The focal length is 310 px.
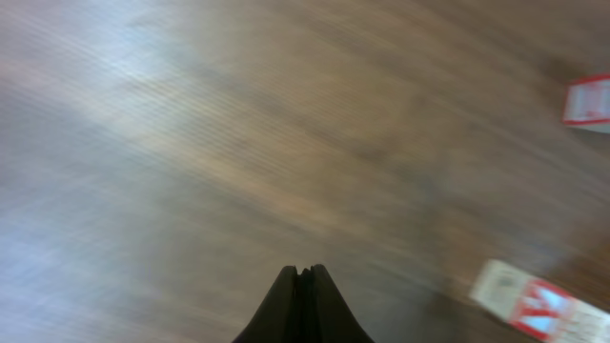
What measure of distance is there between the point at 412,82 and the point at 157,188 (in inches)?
6.19

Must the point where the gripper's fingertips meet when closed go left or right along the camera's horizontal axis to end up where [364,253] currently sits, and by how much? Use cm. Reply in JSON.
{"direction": "right", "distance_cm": 3.7}

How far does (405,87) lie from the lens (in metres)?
0.184

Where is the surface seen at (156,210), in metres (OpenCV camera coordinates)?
(-0.081, 0.021, 0.167)

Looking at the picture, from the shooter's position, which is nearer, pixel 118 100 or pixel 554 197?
pixel 118 100

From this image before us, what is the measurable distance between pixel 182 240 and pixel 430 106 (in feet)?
0.537

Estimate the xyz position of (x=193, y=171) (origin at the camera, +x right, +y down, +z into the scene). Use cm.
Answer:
(-6.1, -0.1, 16.9)

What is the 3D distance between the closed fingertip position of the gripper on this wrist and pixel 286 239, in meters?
0.084

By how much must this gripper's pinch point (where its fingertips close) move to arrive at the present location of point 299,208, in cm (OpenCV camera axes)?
(-0.2, -1.3, 8.4)

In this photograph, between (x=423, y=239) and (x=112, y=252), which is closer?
(x=112, y=252)

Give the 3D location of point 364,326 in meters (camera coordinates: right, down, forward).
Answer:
(0.036, 0.095, 0.190)

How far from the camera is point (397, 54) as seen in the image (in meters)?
0.182

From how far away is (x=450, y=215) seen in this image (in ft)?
0.633

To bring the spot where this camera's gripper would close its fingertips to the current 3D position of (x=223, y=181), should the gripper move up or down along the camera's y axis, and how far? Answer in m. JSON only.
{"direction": "up", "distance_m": 0.028}

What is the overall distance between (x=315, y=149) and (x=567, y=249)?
0.611 feet

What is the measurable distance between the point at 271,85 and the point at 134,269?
0.411ft

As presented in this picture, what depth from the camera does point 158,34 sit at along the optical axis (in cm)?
16.2

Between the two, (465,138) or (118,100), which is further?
(465,138)

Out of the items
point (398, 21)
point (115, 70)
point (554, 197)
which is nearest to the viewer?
point (115, 70)

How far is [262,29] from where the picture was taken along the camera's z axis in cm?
17.0

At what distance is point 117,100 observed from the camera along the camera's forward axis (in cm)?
16.1

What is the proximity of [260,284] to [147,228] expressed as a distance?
7.0cm

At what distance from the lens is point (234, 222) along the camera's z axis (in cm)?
17.4

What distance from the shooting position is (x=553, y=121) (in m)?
0.200

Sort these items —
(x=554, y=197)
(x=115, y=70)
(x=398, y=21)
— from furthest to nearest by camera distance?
(x=554, y=197)
(x=398, y=21)
(x=115, y=70)

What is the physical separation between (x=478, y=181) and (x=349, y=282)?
0.103 meters

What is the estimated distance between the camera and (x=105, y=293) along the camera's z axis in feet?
0.544
